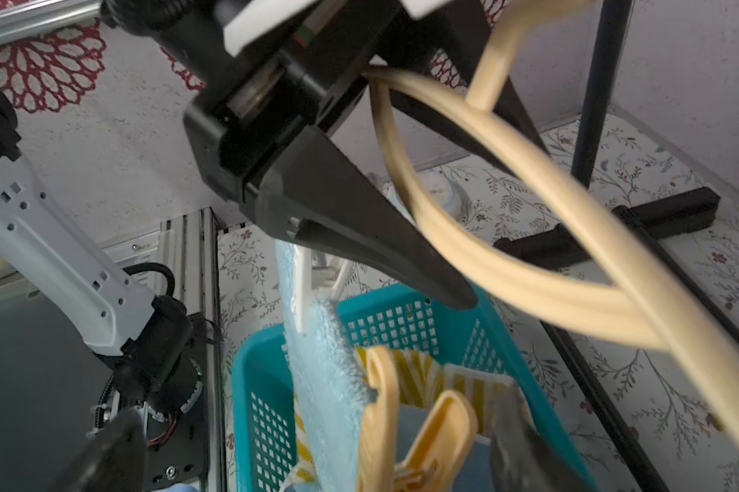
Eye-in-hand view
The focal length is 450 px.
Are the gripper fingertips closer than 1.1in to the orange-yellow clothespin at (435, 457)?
No.

